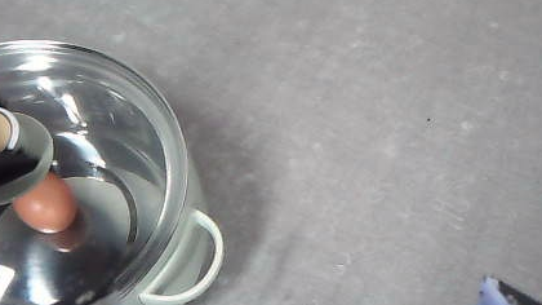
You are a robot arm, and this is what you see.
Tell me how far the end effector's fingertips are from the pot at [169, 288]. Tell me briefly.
The Euclidean distance from the gripper fingertips to the pot at [169, 288] is 11.4 inches.
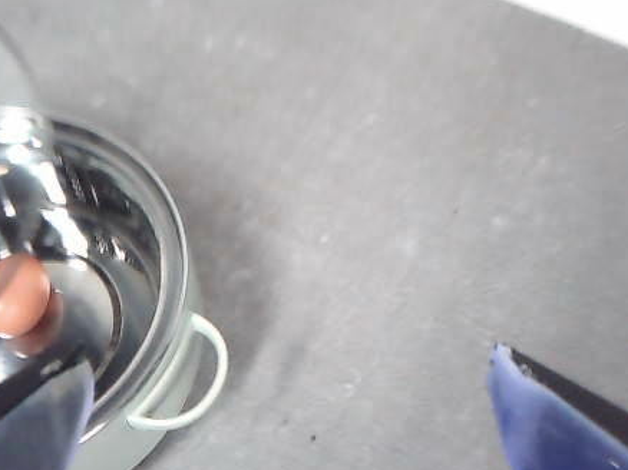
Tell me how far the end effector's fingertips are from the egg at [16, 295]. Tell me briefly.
The Euclidean distance from the gripper fingertips to the egg at [16, 295] is 13.3 inches.
